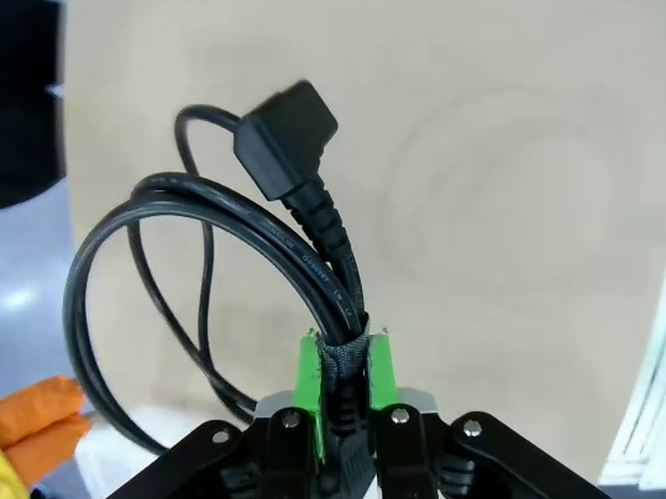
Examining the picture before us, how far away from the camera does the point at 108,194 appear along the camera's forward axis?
0.424 m

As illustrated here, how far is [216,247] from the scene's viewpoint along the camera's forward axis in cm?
40.5

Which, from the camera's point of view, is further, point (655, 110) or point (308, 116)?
point (655, 110)

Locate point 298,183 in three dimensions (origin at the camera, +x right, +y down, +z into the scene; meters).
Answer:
(-0.010, -0.019, 0.125)

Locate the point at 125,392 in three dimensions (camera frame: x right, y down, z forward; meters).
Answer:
(-0.260, 0.177, 0.500)

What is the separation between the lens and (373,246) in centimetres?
36.7

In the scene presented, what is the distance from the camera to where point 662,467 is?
476 millimetres

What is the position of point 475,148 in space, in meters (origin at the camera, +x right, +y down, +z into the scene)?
(0.108, -0.077, 0.325)

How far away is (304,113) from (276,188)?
1.09 inches

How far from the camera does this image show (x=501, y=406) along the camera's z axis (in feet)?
1.235

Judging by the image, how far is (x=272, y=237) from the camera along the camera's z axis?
0.419ft

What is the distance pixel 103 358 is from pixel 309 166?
1.592 ft

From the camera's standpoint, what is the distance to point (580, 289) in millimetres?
330

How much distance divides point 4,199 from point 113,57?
1.243 ft

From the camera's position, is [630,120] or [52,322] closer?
[630,120]

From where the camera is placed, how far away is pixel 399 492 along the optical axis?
0.081 metres

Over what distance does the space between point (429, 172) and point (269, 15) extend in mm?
185

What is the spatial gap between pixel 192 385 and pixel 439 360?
268 millimetres

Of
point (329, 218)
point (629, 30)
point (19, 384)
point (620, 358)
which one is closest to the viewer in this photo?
point (329, 218)

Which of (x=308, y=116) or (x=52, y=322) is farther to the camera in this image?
(x=52, y=322)

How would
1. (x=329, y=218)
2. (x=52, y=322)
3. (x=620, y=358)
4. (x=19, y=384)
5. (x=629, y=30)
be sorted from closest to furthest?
1. (x=329, y=218)
2. (x=629, y=30)
3. (x=620, y=358)
4. (x=52, y=322)
5. (x=19, y=384)

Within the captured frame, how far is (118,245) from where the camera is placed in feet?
1.437

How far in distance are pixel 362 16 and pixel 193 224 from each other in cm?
23.7
